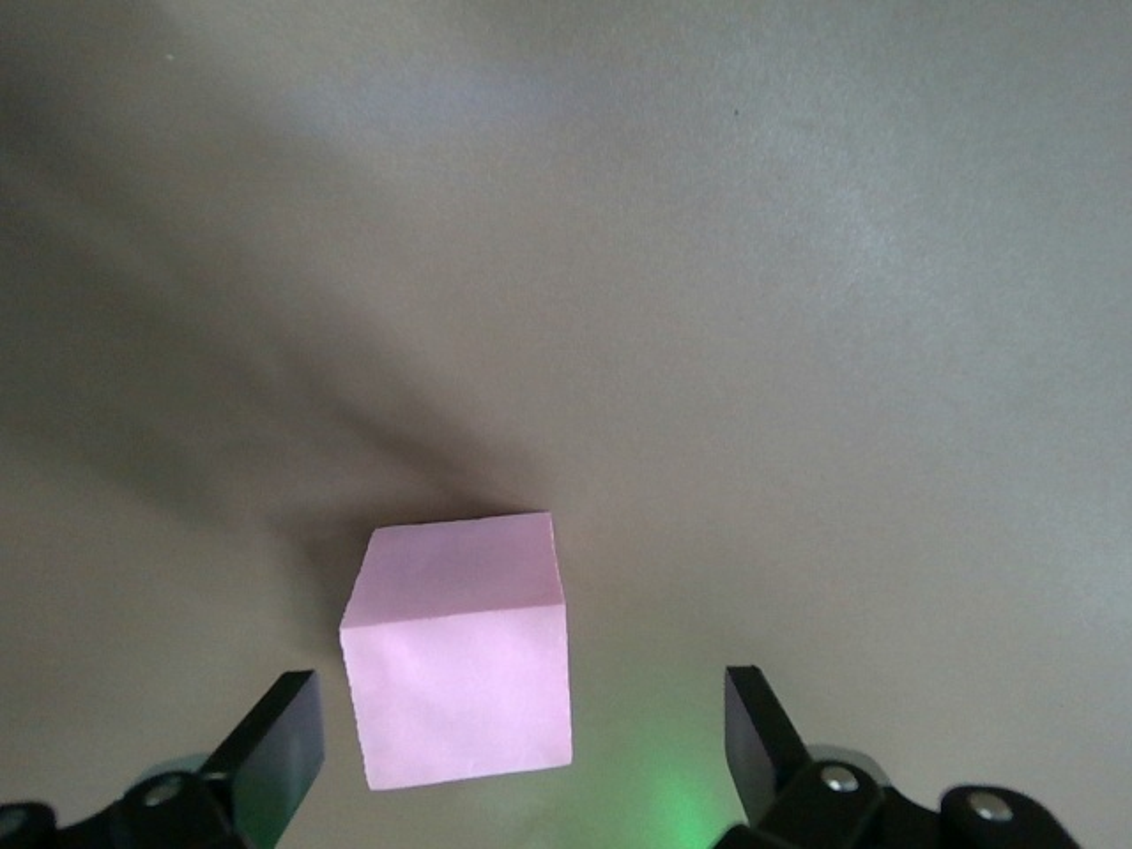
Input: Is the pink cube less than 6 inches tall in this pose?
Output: Yep.
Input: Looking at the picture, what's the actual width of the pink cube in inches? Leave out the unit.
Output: 2.4
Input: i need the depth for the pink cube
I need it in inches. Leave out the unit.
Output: 7.4
